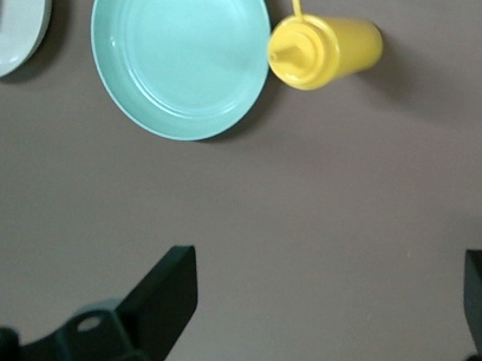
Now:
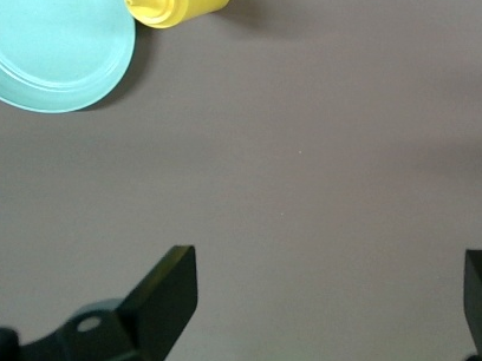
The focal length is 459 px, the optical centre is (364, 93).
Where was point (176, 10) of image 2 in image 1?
[322, 72]
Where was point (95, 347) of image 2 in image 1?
on the gripper
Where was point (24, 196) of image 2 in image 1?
[117, 209]
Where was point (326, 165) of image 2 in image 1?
[437, 278]
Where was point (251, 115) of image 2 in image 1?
[365, 194]
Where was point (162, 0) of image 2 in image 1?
[309, 58]
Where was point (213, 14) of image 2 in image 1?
[356, 75]
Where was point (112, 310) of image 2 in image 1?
on the gripper
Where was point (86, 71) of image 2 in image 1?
[209, 101]
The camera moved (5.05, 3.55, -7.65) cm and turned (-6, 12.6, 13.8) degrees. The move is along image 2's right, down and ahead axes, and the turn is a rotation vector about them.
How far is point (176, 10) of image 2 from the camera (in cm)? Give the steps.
Same point in image 1: (322, 72)
Lens distortion: small
With the camera's turn undone = (322, 72) rotated by (6, -12.6, -13.8) degrees = (206, 45)
Disparity in y = 45 - 10 = 35 px
Pixels from centre = 45 - 93 = -48 px
Depth = (focal length * move down - pixels from centre * move ahead) / disparity = (459 * 3.55 - (-48) * (-7.65)) / 35 = (1629.45 - 367.2) / 35 = 1262.25 / 35 = 36.1 cm
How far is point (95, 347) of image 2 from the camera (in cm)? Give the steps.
Same point in image 1: it moves with the camera, so can't triangulate
Depth by eye ~ 9.7 cm
